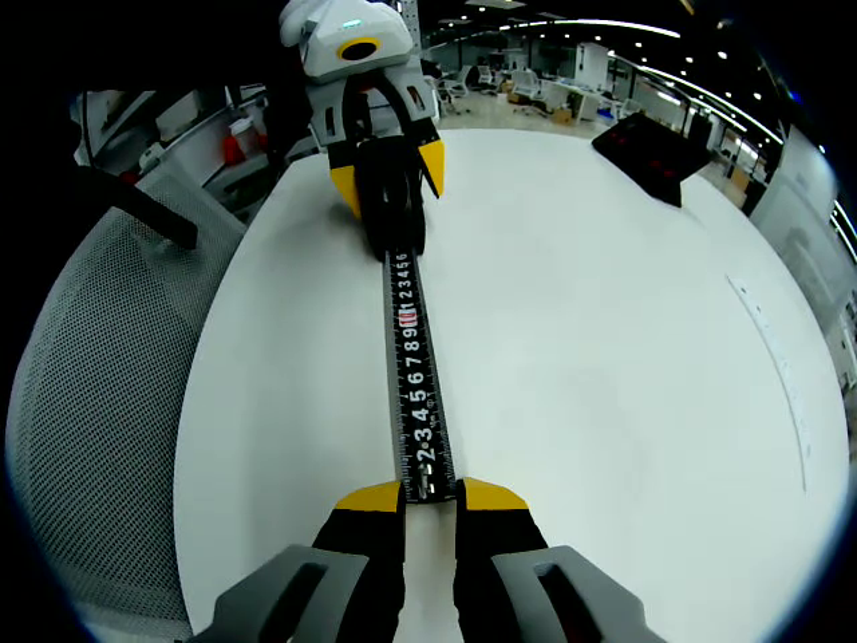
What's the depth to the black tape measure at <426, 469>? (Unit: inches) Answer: 4.7 inches.
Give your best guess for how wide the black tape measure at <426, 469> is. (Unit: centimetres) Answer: 2.5 centimetres.
